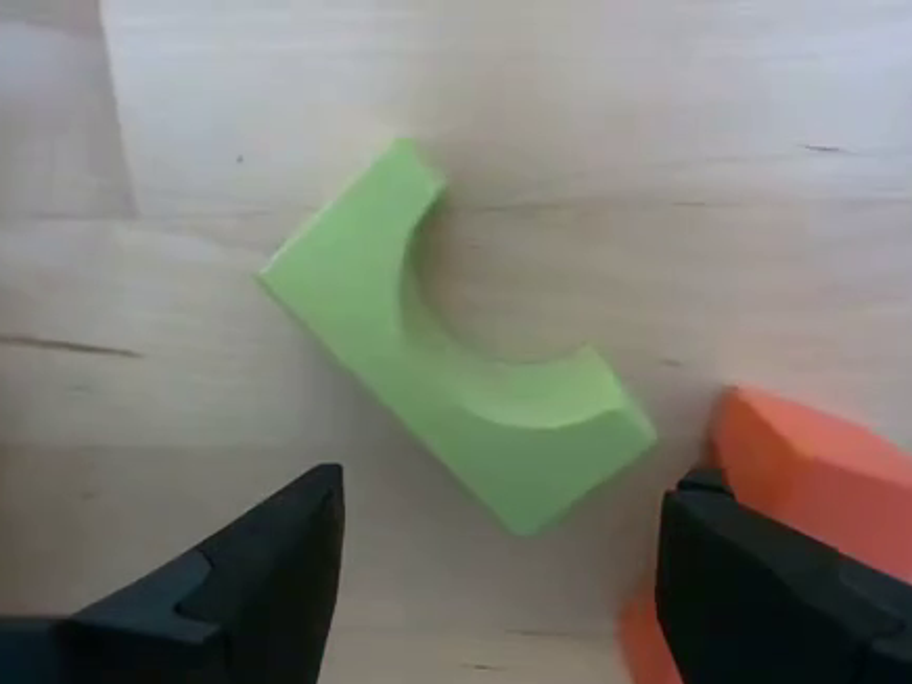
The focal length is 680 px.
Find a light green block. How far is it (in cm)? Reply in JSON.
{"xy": [536, 427], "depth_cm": 10.2}
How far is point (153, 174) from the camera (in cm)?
12.2
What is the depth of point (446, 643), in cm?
15.5
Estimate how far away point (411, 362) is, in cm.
10.0
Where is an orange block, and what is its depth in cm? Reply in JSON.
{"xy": [829, 480], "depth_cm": 10.3}
